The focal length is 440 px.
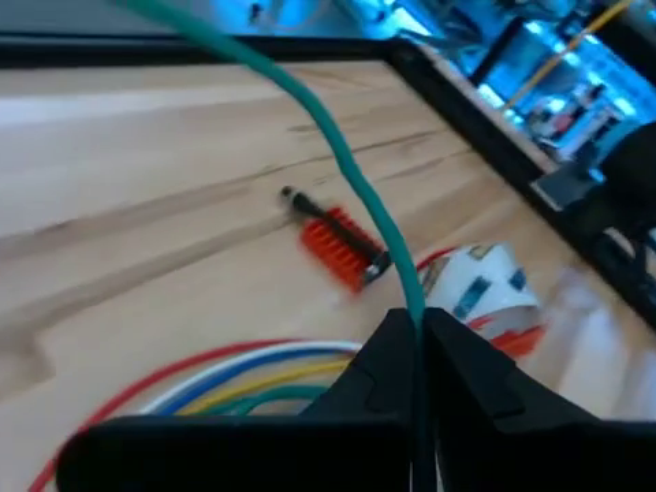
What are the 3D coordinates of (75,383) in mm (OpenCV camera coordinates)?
(-124, 68, 228)

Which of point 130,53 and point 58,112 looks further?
point 130,53

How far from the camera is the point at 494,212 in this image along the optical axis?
1.661 ft

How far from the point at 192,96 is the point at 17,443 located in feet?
0.976

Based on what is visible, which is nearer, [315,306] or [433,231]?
[315,306]

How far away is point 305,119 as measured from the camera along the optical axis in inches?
18.05

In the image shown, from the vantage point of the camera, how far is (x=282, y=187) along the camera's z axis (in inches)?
14.96

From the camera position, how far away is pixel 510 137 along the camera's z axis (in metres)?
0.622

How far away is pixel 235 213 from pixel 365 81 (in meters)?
0.322

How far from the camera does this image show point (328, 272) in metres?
0.342

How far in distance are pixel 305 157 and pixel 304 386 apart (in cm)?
22.4

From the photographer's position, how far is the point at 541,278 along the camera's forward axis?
1.519 feet

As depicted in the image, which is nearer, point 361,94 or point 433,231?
point 433,231

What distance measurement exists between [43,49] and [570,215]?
560mm

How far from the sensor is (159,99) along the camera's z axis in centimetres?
38.5

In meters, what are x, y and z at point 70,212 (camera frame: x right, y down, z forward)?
(-0.158, -0.020, 0.286)

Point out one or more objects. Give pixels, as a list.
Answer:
- green cord (412, 289)

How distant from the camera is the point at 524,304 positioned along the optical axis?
0.279m
